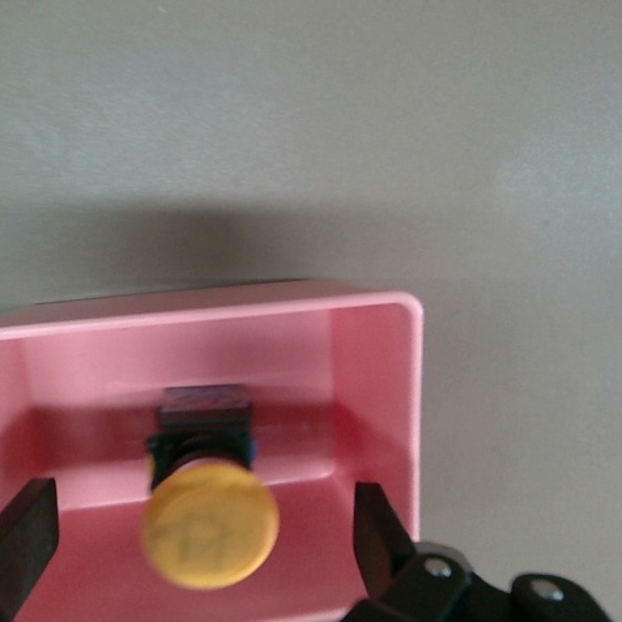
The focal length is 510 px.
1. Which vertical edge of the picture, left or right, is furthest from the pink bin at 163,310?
Right.
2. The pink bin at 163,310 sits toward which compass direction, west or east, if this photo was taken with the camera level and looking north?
West.
